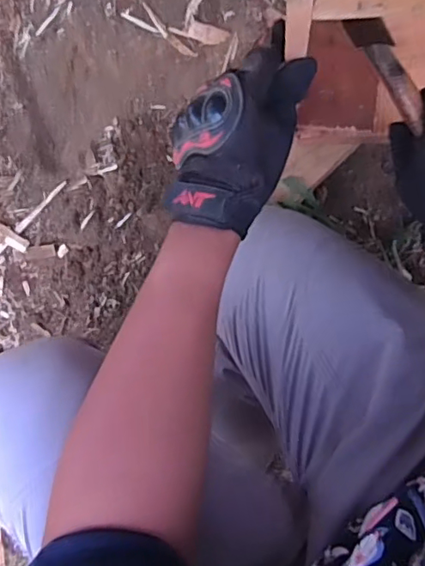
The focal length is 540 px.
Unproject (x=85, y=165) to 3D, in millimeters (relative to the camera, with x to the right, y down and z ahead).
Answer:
(-195, -181, 800)

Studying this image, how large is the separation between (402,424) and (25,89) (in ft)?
2.255

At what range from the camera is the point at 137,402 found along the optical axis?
361 mm

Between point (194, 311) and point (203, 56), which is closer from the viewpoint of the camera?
point (194, 311)

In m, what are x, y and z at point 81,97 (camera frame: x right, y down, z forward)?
(-0.199, -0.284, 0.791)

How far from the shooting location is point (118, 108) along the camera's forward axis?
30.74 inches

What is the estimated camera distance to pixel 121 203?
797 millimetres

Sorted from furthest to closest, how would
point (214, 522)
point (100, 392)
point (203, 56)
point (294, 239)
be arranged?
1. point (203, 56)
2. point (294, 239)
3. point (214, 522)
4. point (100, 392)

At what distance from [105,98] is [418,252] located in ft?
1.609

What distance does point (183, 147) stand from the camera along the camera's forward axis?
1.360 feet

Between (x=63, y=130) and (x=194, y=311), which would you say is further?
(x=63, y=130)

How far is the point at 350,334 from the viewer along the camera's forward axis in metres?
0.535

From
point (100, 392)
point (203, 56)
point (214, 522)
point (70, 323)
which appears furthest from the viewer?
point (70, 323)

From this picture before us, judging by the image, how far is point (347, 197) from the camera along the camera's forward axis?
74.8 cm

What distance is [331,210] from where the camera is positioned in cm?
75.3

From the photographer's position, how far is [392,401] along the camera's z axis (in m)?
0.498

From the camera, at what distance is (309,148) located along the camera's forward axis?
2.282ft

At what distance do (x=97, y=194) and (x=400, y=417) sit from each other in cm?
52.3

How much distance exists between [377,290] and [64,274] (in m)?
0.494

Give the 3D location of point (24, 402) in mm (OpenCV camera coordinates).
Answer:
(-147, 93, 412)

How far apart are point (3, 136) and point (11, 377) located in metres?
0.513

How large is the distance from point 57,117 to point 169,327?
0.554m

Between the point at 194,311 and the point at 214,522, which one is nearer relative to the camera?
the point at 194,311
